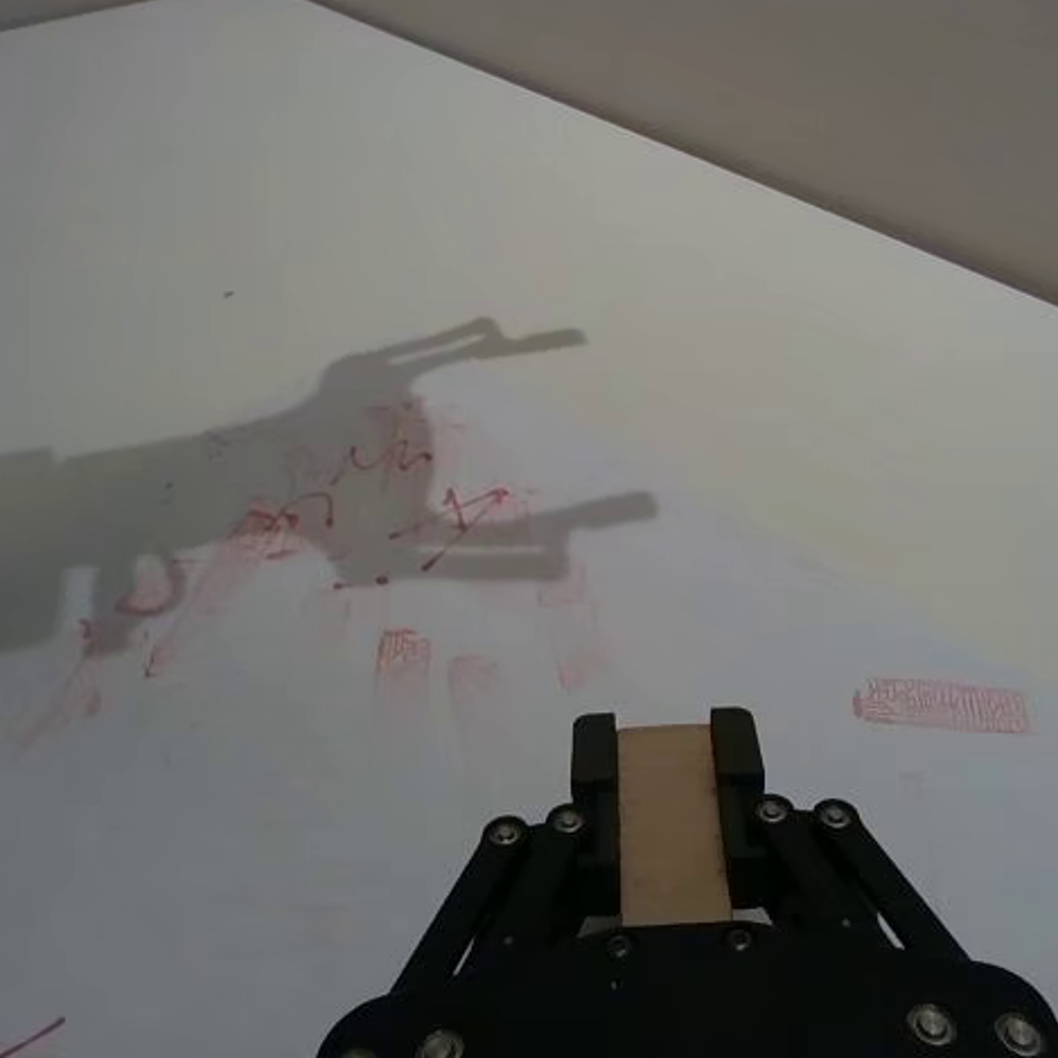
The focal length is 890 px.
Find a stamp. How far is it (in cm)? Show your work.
Pixel: (671, 829)
Edges: (621, 826), (718, 821)
Apparent size = √((718 − 621)² + (826 − 821)²) = 97 px
Physical size ≈ 1.6 cm
Distance from the camera = focal length × physical size / apparent size = 890 × 1.6 / 97 = 14.7 cm
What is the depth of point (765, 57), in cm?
37.5
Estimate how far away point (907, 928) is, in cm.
12.1
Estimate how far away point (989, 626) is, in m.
0.211
